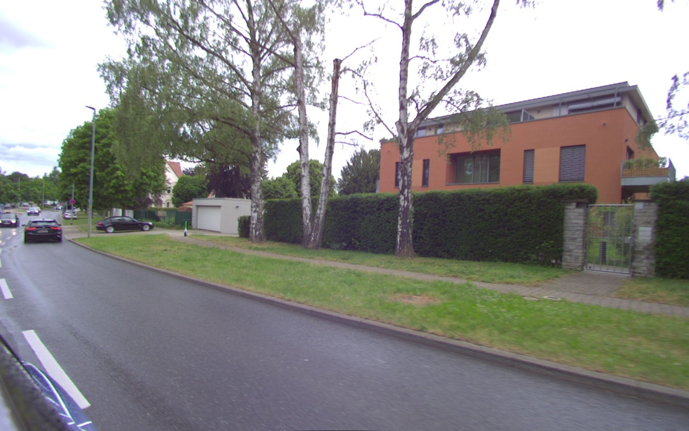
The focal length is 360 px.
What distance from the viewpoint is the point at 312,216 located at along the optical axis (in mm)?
16233

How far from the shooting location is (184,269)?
32.3ft

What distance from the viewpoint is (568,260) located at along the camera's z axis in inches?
437

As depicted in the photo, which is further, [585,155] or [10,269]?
[585,155]

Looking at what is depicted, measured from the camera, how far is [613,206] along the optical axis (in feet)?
34.9

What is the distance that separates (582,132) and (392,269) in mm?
18528

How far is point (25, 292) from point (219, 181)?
55579 mm

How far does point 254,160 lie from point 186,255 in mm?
8178

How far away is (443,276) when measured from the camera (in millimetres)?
9348

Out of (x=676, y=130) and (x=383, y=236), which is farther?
(x=383, y=236)

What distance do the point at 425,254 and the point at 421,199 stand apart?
224 cm

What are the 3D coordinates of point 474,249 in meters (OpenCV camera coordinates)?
(4.91, 1.24, 12.99)

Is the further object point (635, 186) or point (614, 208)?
point (635, 186)

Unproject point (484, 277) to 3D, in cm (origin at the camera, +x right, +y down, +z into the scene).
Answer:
(365, 153, 897)

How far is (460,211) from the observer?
1338cm

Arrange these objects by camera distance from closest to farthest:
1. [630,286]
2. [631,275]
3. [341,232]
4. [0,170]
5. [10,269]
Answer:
[630,286] → [631,275] → [10,269] → [341,232] → [0,170]

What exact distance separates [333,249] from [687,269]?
520 inches

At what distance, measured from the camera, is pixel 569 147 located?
73.1 feet

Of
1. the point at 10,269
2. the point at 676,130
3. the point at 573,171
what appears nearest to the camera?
the point at 676,130

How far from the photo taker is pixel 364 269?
33.3 ft

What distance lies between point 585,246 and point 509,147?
50.6 ft

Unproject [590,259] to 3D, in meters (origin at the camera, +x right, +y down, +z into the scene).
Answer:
(7.74, 1.36, 11.02)

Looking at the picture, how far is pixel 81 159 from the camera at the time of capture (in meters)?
32.3
